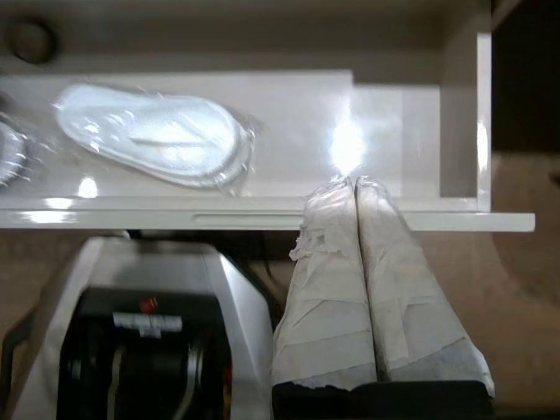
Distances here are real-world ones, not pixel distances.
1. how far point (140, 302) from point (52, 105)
about 36.2 centimetres
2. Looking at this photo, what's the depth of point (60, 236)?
about 105.4 centimetres
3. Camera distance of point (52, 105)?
about 62.1 centimetres
